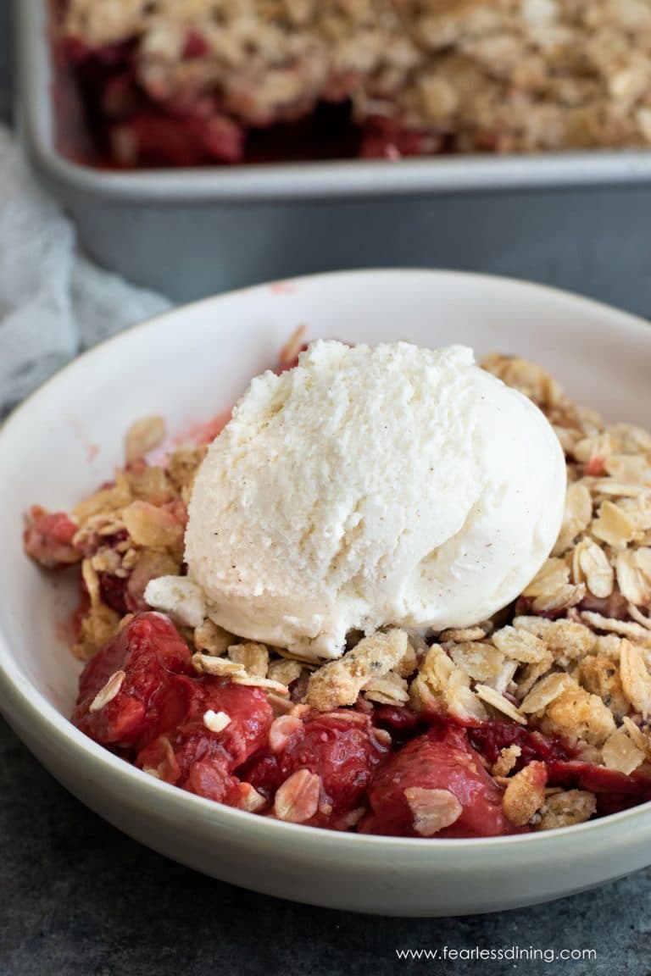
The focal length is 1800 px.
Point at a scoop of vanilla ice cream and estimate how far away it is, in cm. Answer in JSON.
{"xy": [373, 496], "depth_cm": 29.9}
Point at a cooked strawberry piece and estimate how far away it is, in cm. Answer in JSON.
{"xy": [436, 774], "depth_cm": 28.1}
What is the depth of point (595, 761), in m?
0.295
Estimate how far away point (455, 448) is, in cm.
30.2
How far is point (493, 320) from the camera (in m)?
0.381
